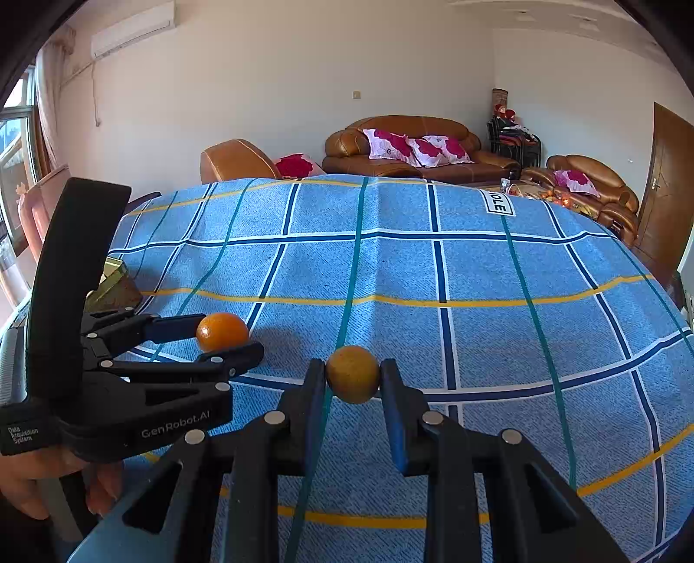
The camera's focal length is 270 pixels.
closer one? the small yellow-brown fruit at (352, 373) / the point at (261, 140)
The small yellow-brown fruit at (352, 373).
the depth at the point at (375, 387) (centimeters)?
Roughly 11.1 cm.
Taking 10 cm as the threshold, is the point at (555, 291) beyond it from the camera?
Yes.
